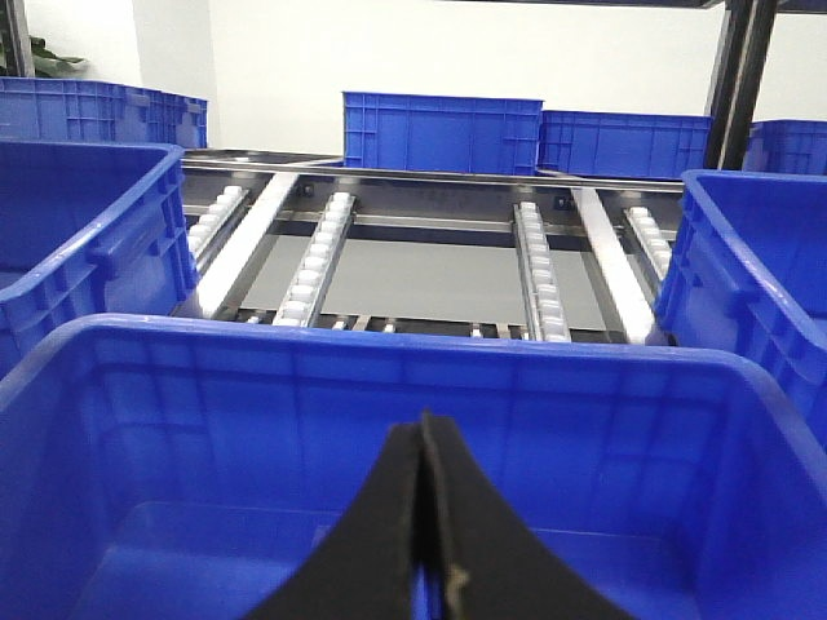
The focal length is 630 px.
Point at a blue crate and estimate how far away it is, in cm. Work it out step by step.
Position in the image: (394, 132)
Edges: (345, 129), (536, 138)
Span in pixels = sqrt((536 - 345)**2 + (138 - 129)**2) = 191 px
Actual span ~ 39.8 cm
Depth = focal length * actual span / span in pixels = 630 * 39.8 / 191 = 131.3 cm
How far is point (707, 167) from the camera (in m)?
1.595
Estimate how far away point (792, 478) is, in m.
0.319
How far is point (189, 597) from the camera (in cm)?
41.1
